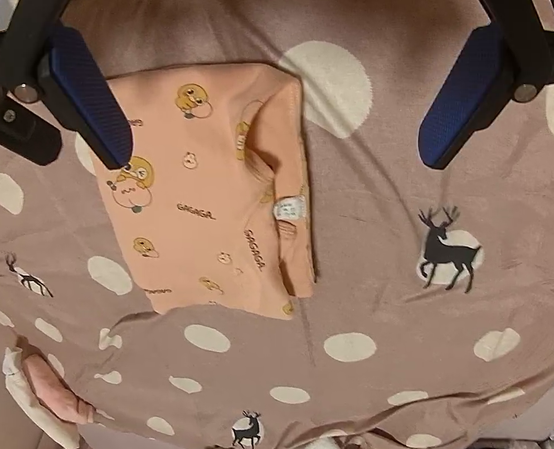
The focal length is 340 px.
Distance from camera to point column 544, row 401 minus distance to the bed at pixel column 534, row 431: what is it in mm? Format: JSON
{"result_mm": -82}
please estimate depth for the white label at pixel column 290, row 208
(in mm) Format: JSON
{"result_mm": 245}
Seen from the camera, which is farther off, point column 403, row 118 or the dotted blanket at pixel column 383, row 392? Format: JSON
{"result": "dotted blanket at pixel column 383, row 392"}
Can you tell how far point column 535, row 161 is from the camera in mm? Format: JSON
{"result_mm": 204}
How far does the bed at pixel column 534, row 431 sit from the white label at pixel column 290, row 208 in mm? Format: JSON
{"result_mm": 789}
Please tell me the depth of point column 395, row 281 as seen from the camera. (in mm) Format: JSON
{"result_mm": 305}
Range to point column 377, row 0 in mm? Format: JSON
{"result_mm": 171}
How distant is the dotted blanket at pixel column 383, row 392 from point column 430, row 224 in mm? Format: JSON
{"result_mm": 327}
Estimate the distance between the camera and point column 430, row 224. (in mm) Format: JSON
{"result_mm": 261}
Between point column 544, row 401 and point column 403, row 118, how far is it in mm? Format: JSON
{"result_mm": 600}
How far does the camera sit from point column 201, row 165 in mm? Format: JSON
{"result_mm": 235}
